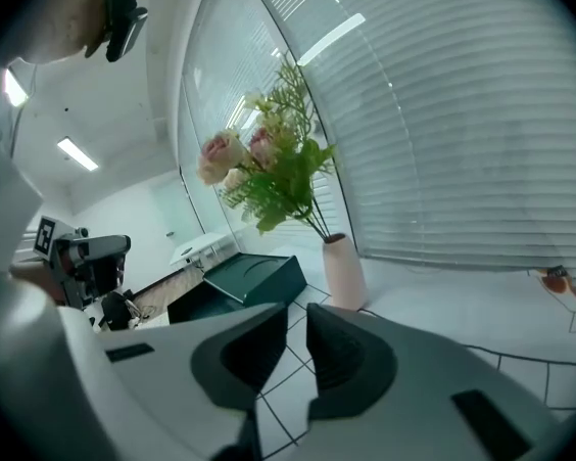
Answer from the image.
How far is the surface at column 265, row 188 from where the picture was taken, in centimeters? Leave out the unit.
14.6
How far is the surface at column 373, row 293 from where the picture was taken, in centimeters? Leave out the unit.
24.0
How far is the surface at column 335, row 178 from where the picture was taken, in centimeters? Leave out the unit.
34.0
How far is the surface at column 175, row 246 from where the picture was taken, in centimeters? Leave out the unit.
348.1
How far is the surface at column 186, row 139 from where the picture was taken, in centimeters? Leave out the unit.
144.9
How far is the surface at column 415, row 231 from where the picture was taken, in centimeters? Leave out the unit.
25.7
